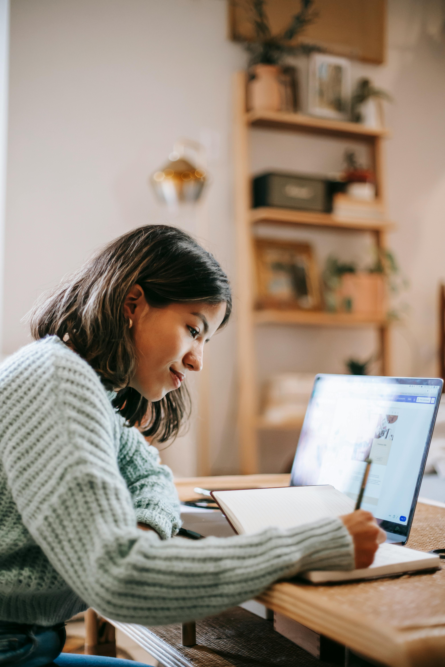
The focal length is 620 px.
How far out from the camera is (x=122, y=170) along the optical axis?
2.83 meters

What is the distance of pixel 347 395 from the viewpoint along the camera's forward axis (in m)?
1.11

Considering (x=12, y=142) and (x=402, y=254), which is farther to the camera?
(x=402, y=254)

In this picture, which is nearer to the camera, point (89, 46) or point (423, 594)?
point (423, 594)

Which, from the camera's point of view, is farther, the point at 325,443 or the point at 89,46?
the point at 89,46

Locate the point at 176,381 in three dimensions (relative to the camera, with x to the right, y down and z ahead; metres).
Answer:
(-0.07, 0.08, 0.99)

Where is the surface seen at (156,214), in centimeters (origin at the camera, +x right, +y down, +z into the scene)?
(-31, -56, 289)

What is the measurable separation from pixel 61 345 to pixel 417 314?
118 inches

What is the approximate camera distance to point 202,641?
1.14m

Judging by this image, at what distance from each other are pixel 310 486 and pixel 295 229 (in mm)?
2417

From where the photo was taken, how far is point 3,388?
2.48 ft

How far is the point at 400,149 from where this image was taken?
11.4 feet

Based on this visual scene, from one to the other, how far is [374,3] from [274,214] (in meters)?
1.44

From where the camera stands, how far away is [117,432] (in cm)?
100

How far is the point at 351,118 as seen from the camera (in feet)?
10.7

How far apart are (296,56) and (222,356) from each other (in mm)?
1597

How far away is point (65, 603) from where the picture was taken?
0.85m

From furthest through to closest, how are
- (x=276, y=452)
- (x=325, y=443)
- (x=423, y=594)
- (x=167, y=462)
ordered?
(x=276, y=452), (x=167, y=462), (x=325, y=443), (x=423, y=594)

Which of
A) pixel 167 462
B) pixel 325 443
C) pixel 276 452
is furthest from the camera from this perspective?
pixel 276 452

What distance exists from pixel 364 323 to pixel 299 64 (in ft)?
4.56

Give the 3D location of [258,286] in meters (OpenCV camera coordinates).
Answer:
(0.17, -0.23, 2.96)

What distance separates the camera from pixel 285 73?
3.03m

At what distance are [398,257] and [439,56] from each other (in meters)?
1.22
